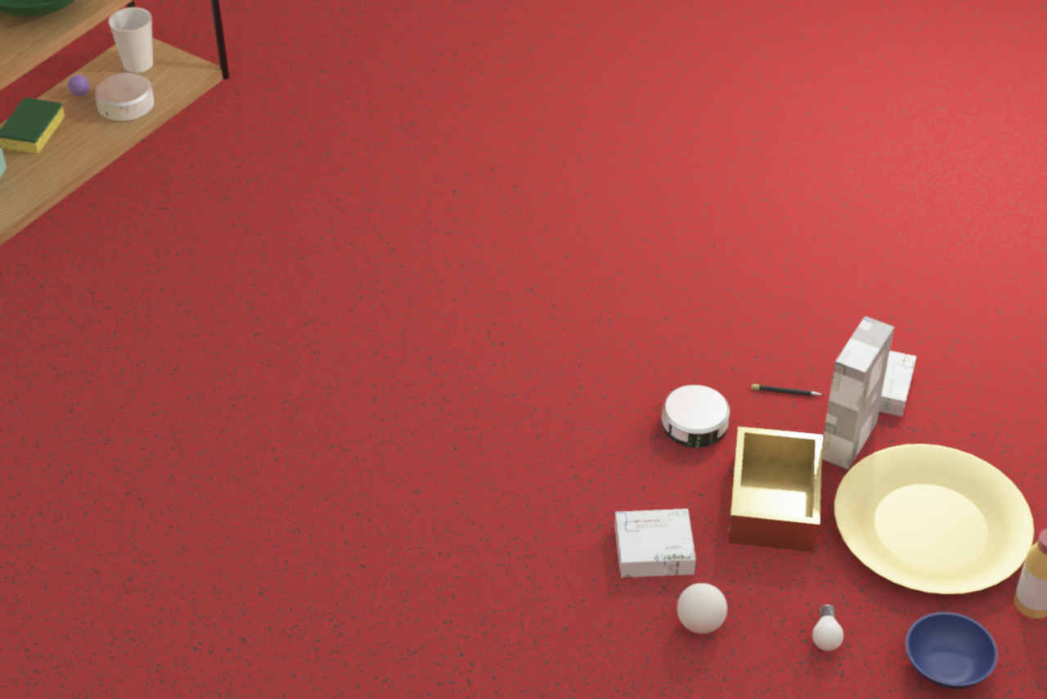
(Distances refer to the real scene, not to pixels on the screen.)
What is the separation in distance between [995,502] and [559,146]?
2.920 feet

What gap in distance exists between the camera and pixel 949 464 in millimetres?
2287

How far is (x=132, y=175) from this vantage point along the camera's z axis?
2.73 m

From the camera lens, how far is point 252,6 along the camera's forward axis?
3051 mm

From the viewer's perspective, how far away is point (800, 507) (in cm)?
225.4

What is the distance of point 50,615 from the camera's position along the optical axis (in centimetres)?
214.2

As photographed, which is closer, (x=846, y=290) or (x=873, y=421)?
(x=873, y=421)

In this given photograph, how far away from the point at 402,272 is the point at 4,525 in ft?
2.14

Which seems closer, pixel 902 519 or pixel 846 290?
pixel 902 519

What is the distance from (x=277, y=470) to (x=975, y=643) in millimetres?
866

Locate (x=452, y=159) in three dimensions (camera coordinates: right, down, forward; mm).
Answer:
(-106, -284, 2755)

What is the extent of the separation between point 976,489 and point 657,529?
0.41m

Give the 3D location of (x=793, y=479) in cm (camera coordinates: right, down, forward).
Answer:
(33.4, 16.1, 228.7)

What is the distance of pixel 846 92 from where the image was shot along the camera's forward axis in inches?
113.06

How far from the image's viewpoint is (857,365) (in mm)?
2192

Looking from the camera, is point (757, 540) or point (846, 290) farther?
point (846, 290)

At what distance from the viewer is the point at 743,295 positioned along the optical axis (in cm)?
253.5

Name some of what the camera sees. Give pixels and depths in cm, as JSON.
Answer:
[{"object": "pen", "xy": [784, 390], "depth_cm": 239.4}, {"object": "can", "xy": [695, 417], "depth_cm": 232.0}]
